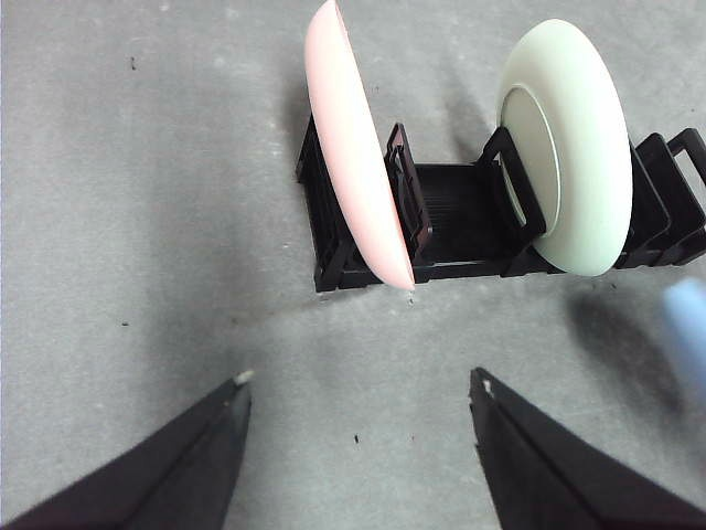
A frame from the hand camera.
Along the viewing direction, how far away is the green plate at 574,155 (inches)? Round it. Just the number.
13
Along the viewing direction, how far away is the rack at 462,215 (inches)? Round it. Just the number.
18
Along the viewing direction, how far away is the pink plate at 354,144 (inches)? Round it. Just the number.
11
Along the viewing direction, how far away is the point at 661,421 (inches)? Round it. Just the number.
17
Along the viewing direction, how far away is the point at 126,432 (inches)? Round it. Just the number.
13
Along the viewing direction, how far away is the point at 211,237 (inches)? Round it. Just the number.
16
